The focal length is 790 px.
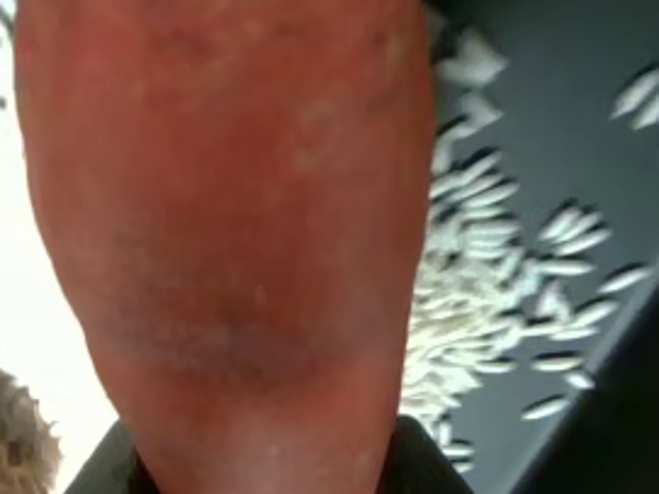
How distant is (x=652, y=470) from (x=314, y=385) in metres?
0.071

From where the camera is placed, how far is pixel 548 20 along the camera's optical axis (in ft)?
0.294

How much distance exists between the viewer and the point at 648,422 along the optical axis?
0.395ft

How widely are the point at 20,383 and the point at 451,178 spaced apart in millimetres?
76

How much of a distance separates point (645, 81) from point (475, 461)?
0.248 feet

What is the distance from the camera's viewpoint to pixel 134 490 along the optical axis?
7.5 centimetres

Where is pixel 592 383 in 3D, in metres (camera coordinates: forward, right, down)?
(0.130, 0.041, 0.021)

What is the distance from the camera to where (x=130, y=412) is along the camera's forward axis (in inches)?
2.98

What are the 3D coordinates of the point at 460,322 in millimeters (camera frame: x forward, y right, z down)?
(121, 19, 11)

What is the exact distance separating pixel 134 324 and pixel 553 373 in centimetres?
8.2

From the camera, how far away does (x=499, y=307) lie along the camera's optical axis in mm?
119

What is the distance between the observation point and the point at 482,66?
9.3 centimetres

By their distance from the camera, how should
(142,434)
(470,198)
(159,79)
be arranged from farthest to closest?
(470,198) > (142,434) > (159,79)

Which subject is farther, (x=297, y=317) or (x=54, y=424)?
(x=54, y=424)

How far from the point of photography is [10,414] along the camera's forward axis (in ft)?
0.415

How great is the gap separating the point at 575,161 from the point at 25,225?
0.074m

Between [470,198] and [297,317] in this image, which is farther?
[470,198]

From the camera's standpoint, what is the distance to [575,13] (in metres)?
0.089

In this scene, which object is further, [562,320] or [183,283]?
[562,320]

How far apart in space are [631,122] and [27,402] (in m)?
0.100

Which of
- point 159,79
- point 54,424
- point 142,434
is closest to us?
point 159,79

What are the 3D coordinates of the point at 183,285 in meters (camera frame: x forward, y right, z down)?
(0.063, -0.012, 0.003)

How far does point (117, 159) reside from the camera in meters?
0.057
